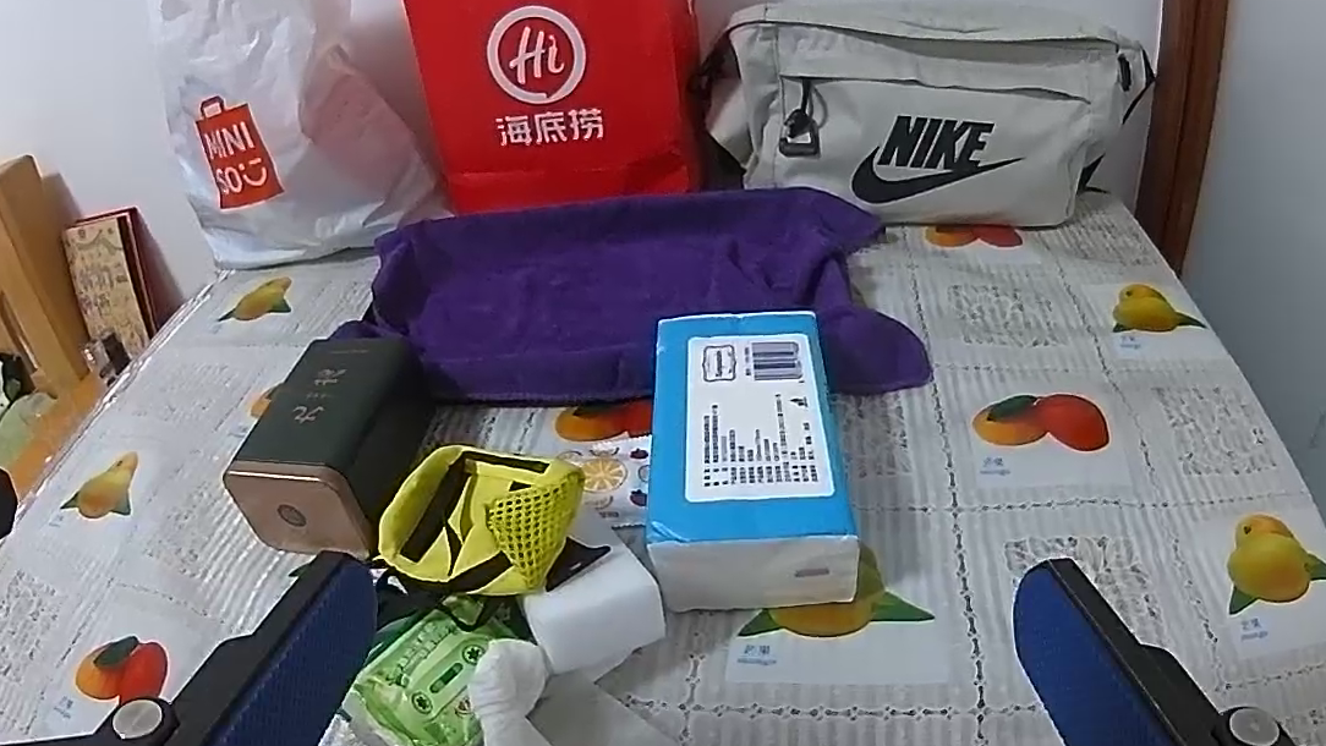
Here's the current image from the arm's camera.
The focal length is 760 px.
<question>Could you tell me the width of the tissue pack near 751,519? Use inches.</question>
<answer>3.3</answer>
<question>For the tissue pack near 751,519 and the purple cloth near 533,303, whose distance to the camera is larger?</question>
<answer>purple cloth</answer>
